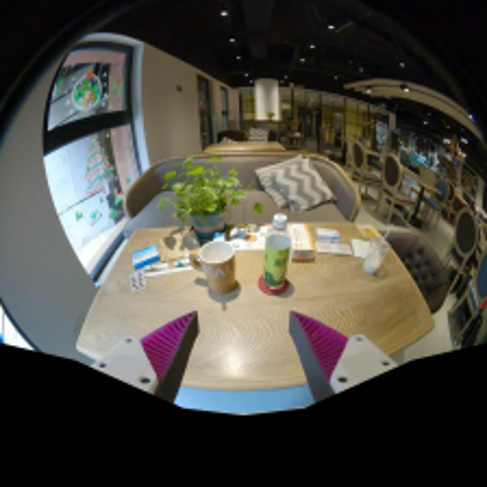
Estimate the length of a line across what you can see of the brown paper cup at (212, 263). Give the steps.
Actual span ≈ 12.9 cm
Edge pixels: (211, 242), (214, 290)
Apparent span = sqrt((214 - 211)^2 + (290 - 242)^2) = 48 px
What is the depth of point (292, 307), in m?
0.476
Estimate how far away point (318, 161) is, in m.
1.462
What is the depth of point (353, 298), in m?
0.475
